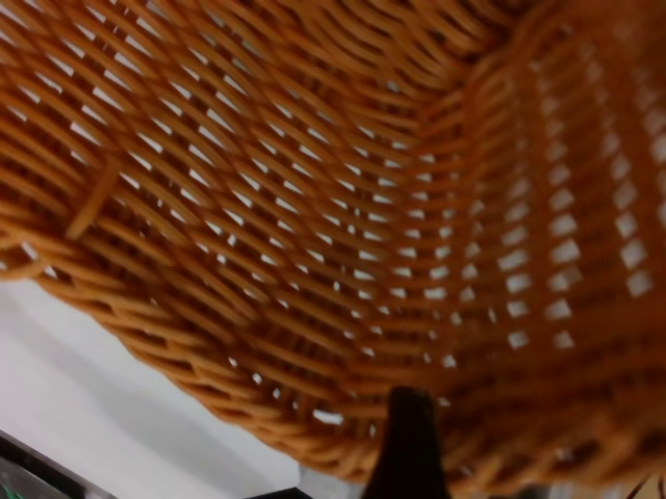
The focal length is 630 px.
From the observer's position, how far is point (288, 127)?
185 millimetres

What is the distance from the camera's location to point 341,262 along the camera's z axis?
0.592ft

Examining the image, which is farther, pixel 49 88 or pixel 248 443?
pixel 248 443

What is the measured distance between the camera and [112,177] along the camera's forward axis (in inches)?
6.60

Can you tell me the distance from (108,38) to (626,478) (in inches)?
6.35

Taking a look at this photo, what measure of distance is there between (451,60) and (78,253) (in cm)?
11.1

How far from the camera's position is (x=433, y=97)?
0.602 feet

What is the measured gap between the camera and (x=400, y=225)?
0.18 metres

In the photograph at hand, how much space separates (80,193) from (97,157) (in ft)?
0.04

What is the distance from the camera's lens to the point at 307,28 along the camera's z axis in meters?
0.18

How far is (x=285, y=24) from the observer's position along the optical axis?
0.595 ft

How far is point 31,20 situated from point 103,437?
476 millimetres

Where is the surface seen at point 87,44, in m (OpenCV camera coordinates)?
(-0.065, -0.057, 0.173)

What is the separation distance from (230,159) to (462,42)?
0.07 metres

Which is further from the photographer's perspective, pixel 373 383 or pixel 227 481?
pixel 227 481

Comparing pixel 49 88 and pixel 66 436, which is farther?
pixel 66 436

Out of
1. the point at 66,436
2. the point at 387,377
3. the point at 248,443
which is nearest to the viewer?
the point at 387,377

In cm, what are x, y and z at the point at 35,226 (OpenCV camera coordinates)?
(-7.2, -0.7, 15.7)

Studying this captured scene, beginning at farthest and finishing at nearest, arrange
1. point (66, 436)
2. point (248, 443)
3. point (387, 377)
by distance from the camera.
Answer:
point (66, 436), point (248, 443), point (387, 377)

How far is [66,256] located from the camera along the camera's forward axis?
0.16 metres

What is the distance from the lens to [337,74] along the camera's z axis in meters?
0.19

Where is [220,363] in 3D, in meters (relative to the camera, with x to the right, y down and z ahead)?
(-0.027, 0.028, 0.162)
